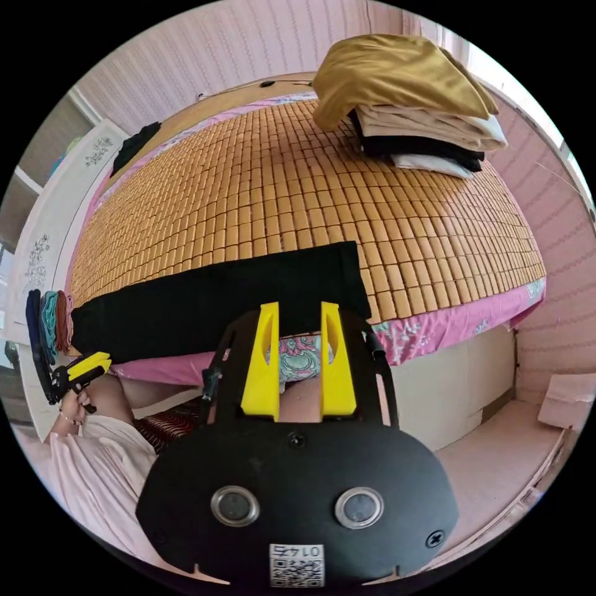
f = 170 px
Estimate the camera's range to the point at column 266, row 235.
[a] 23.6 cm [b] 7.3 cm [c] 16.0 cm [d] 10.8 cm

a

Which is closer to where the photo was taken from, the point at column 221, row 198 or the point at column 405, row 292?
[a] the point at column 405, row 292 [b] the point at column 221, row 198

a

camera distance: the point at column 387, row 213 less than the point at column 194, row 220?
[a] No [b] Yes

b

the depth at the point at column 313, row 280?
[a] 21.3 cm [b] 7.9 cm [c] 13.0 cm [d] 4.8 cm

a

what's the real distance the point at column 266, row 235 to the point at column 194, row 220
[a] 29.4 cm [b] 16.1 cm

b

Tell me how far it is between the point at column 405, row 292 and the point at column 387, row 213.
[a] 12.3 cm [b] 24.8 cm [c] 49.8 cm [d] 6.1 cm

a

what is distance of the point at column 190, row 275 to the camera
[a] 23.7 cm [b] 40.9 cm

a

